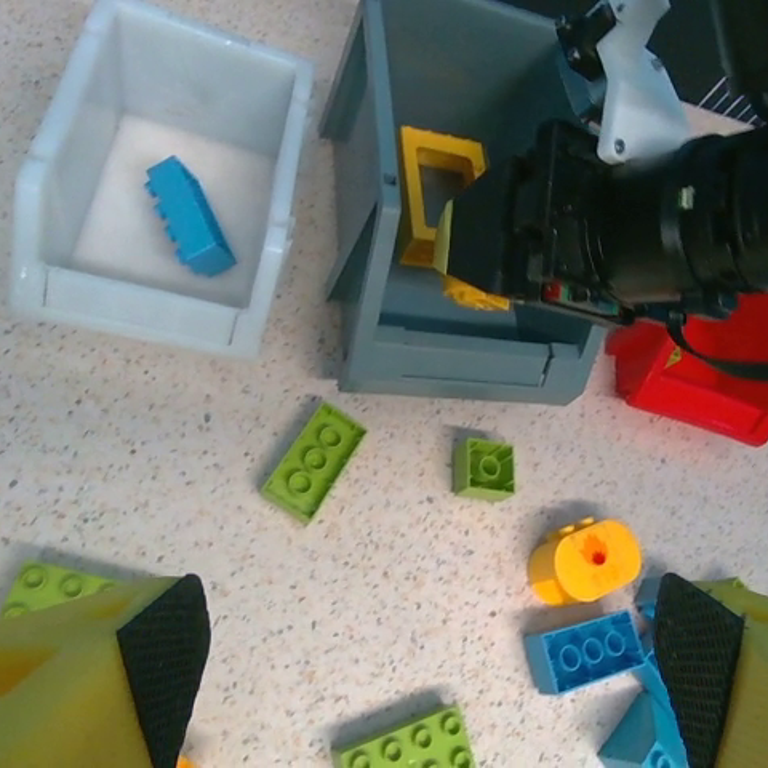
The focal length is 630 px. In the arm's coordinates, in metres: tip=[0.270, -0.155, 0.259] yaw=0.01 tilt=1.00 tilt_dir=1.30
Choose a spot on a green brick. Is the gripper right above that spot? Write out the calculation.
Green brick: at (298, 487)
Going straight down, the gripper lands at: (226, 667)
Gap right in the picture ≈ 0.024 m
Gap up in the picture ≈ 0.091 m
Picture right, in the arm's axes = (cos(yaw), sin(yaw)) = (cos(0.01), sin(0.01)) = (1.000, 0.010)
Picture up, in the arm's axes = (-sin(yaw), cos(yaw)) = (-0.010, 1.000)
Move = gap right × picture right + gap up × picture up = 0.024 × (1.000, 0.010) + 0.091 × (-0.010, 1.000) = (0.023, 0.091) m
Goal = tip + move = (0.270, -0.155) + (0.023, 0.091) = (0.293, -0.064) m
Distance to move = √(0.023² + 0.091²) = 0.094 m
Lined up (within 0.02 m)? 0.094 ≥ 0.02, so no
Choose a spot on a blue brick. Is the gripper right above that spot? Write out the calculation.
Blue brick: at (575, 656)
Going straight down, the gripper lands at: (226, 667)
Gap right in the picture ≈ 0.184 m
Gap up in the picture ≈ 0.009 m
Picture right, in the arm's axes = (cos(yaw), sin(yaw)) = (cos(0.01), sin(0.01)) = (1.000, 0.010)
Picture up, in the arm's axes = (-sin(yaw), cos(yaw)) = (-0.010, 1.000)
Move = gap right × picture right + gap up × picture up = 0.184 × (1.000, 0.010) + 0.009 × (-0.010, 1.000) = (0.184, 0.011) m
Goal = tip + move = (0.270, -0.155) + (0.184, 0.011) = (0.454, -0.144) m
Distance to move = √(0.184² + 0.011²) = 0.184 m
Lined up (within 0.02 m)? 0.184 ≥ 0.02, so no
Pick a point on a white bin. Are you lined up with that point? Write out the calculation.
White bin: at (156, 87)
Going straight down, the gripper lands at: (226, 667)
Gap right in the picture ≈ -0.096 m
Gap up in the picture ≈ 0.319 m
Picture right, in the arm's axes = (cos(yaw), sin(yaw)) = (cos(0.01), sin(0.01)) = (1.000, 0.010)
Picture up, in the arm's axes = (-sin(yaw), cos(yaw)) = (-0.010, 1.000)
Move = gap right × picture right + gap up × picture up = -0.096 × (1.000, 0.010) + 0.319 × (-0.010, 1.000) = (-0.099, 0.318) m
Goal = tip + move = (0.270, -0.155) + (-0.099, 0.318) = (0.171, 0.163) m
Distance to move = √((-0.099)² + 0.318²) = 0.333 m
Lined up (within 0.02 m)? 0.333 ≥ 0.02, so no
